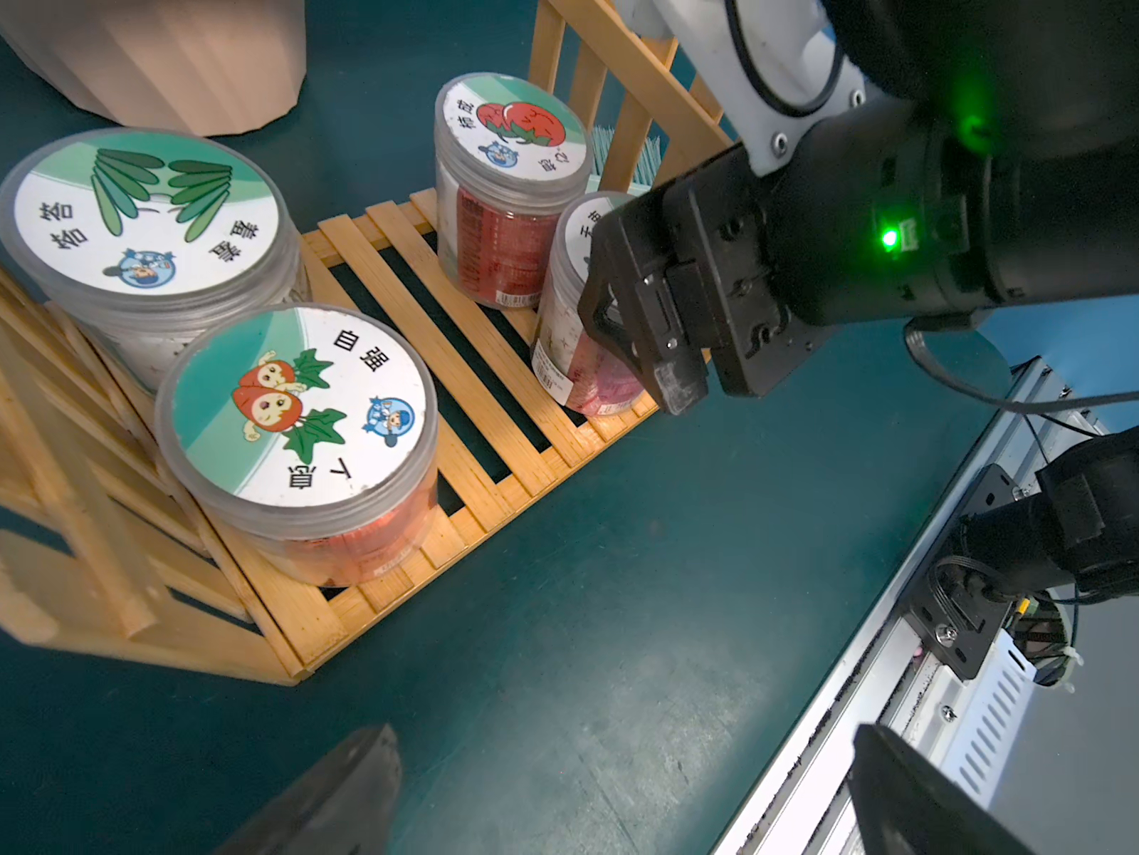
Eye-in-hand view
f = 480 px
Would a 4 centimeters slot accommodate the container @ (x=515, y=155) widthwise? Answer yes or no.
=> no
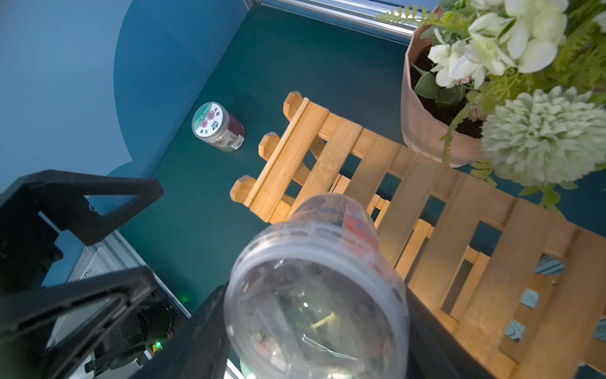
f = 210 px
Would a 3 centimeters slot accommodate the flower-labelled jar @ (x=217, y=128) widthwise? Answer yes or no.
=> no
